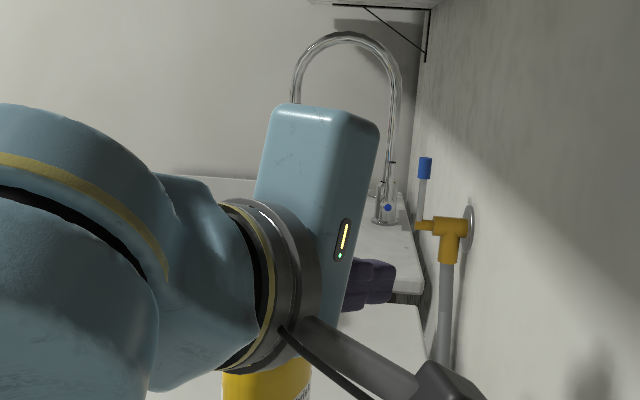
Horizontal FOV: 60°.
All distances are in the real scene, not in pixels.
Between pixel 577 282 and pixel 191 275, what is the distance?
236 mm

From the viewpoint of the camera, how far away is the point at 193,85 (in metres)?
1.38

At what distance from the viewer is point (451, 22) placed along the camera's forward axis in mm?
872

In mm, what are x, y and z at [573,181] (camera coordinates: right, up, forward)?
(151, 11, 333)

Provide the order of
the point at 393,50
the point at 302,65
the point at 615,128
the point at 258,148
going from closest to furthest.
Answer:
1. the point at 615,128
2. the point at 302,65
3. the point at 393,50
4. the point at 258,148

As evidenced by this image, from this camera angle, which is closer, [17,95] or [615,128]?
[615,128]

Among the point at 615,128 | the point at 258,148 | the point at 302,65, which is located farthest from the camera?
the point at 258,148

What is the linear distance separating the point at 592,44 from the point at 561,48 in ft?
0.17

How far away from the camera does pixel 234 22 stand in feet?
4.39

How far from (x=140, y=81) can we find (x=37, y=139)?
134.0 cm

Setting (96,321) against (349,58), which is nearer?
(96,321)

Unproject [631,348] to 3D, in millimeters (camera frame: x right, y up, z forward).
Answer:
(140, -67, 251)

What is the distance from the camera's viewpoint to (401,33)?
51.77 inches

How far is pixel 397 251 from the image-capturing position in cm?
94.9

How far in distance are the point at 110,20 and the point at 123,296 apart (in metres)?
1.39

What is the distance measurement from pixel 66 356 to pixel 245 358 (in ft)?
0.29

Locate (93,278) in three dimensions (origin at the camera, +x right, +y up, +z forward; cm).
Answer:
(-5.1, -1.8, 12.5)

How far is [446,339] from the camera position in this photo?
2.088ft

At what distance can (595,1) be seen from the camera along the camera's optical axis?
1.053 feet

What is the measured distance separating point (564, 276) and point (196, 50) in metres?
1.19

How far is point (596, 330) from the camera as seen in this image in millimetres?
287

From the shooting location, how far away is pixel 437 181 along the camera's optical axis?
890 mm

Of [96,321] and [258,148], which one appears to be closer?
[96,321]
